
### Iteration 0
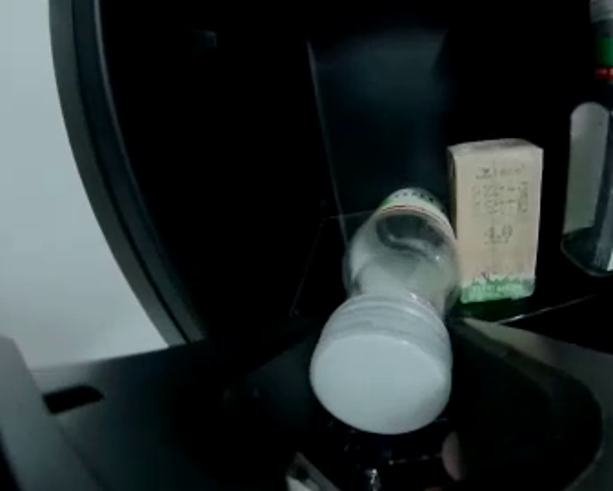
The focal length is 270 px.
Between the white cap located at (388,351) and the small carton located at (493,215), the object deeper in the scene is the small carton.

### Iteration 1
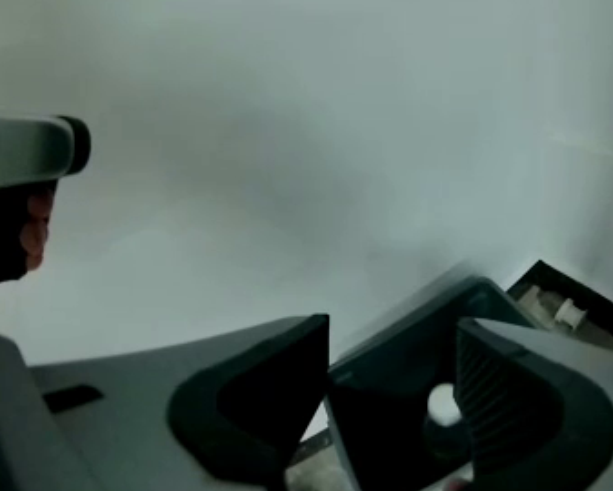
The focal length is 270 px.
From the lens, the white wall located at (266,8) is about 17.5 cm away.
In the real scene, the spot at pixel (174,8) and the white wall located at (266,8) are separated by 7.2 cm, point to point.
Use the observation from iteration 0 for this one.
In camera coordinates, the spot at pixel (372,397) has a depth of 8.2 cm.
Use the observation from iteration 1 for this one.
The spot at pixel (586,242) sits 32.8 cm from the camera.
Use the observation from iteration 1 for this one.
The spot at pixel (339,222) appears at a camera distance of 29.4 cm.
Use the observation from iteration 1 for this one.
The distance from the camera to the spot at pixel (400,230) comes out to 32.3 cm.
